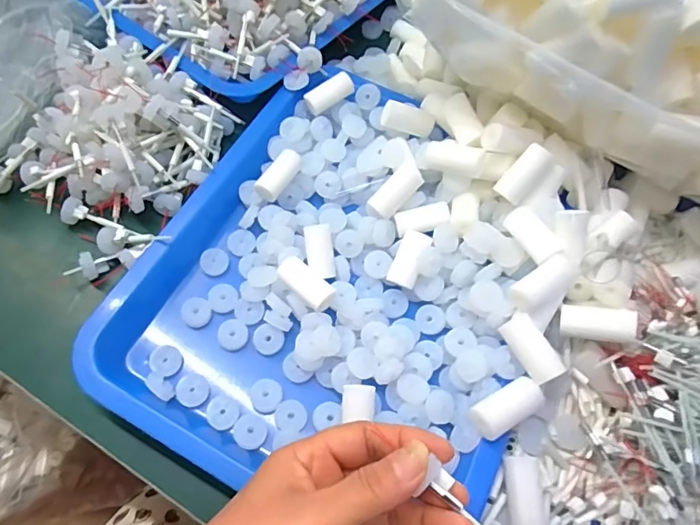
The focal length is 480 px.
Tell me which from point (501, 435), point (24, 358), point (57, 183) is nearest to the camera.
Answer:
point (501, 435)

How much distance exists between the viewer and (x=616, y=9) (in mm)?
283

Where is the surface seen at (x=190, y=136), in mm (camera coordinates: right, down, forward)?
(-123, -97, 358)

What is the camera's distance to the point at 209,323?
1.095 feet

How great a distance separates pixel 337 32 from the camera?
43.6cm

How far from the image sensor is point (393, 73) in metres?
0.437

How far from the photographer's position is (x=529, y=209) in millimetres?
349

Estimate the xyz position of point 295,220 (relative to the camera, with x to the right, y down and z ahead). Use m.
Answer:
(-0.042, -0.032, 0.359)

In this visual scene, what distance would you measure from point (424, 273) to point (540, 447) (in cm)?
13.0

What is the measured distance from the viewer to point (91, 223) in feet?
1.180

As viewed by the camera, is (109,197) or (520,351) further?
(109,197)

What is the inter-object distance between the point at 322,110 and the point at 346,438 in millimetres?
276

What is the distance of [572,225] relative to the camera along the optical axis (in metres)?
0.327

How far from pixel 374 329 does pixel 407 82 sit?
237mm

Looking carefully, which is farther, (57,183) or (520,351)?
(57,183)

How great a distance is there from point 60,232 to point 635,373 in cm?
41.9

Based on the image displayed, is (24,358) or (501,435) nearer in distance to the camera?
(501,435)

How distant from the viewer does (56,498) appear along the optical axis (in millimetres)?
634

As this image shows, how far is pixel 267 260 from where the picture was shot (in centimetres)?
34.7

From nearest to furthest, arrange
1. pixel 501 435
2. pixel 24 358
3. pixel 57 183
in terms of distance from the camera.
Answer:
1. pixel 501 435
2. pixel 24 358
3. pixel 57 183

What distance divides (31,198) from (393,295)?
0.285 meters

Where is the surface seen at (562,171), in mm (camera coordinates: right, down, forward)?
(145, -63, 345)

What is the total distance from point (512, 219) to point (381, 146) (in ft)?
0.394
